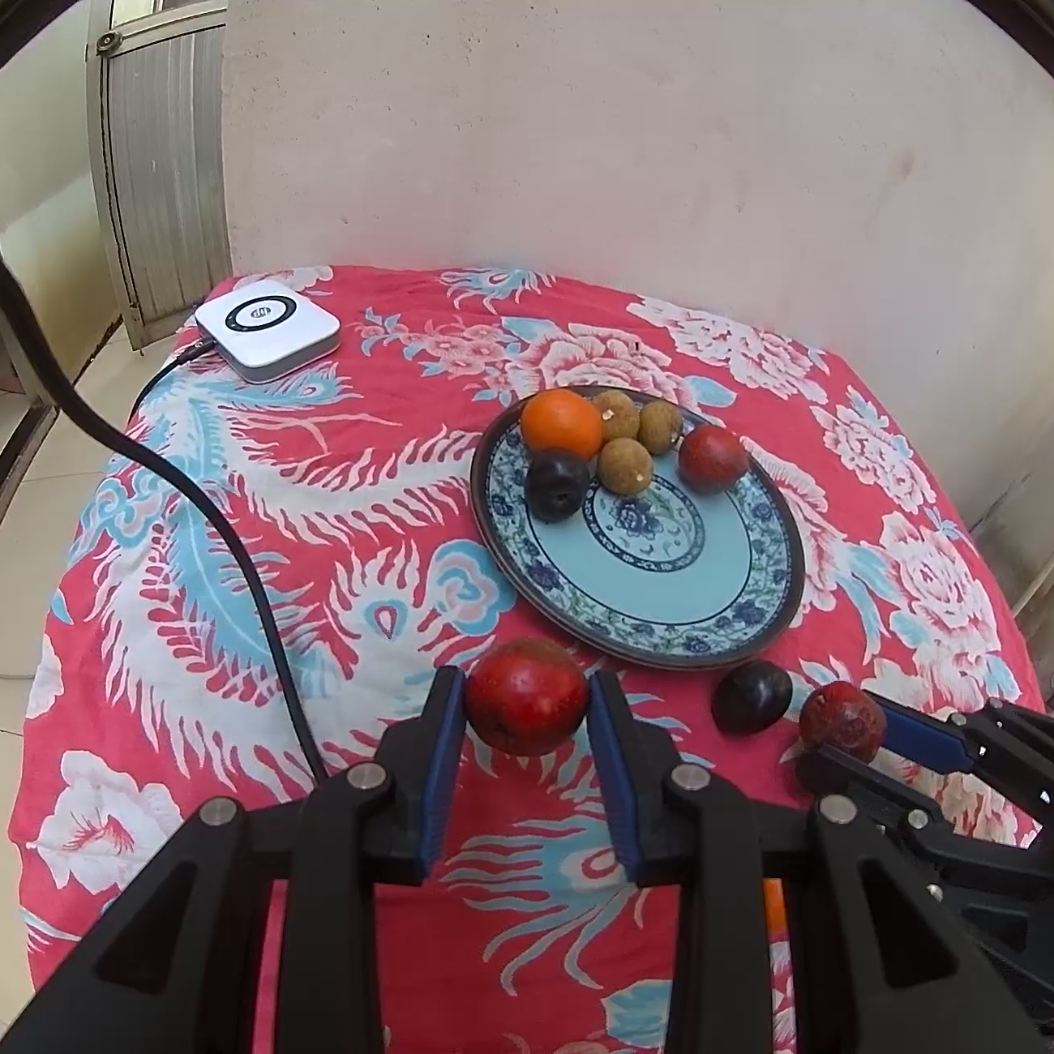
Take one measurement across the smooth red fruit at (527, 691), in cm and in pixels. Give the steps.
True size ≈ 2.9 cm
Opposite edges: (527, 637), (527, 756)
Size in pixels = 756 − 637 = 119 px
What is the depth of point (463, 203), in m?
0.27
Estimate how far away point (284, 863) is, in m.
0.06
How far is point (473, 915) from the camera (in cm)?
11.2
